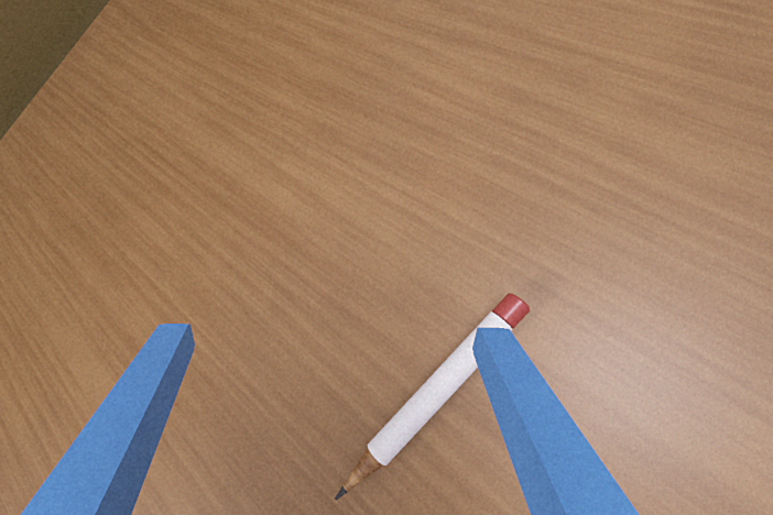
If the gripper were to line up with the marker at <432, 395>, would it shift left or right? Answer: right
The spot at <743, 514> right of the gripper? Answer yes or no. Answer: Yes.
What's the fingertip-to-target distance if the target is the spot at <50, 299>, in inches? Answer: 12.6
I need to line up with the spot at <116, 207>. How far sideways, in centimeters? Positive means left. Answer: 17.6
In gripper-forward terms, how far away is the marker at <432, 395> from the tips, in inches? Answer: 2.3
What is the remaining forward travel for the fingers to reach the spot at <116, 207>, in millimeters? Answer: 225
